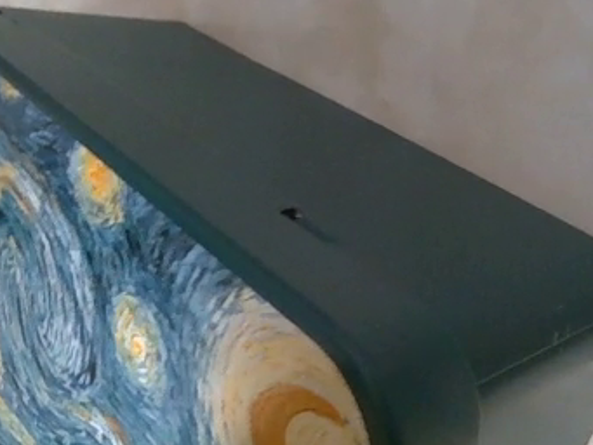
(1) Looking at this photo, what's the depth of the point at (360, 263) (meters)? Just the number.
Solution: 0.085
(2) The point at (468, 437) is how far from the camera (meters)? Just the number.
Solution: 0.075
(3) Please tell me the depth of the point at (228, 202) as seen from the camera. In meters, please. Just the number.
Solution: 0.092
